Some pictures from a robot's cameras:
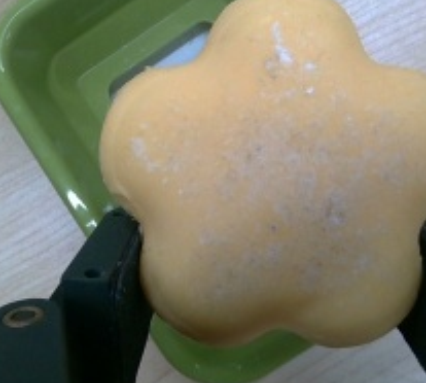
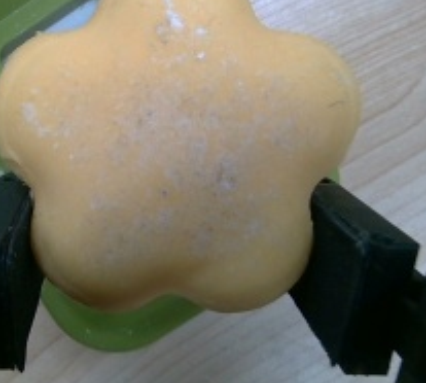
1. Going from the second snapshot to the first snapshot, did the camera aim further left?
Yes
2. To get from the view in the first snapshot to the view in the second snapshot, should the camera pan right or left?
Right
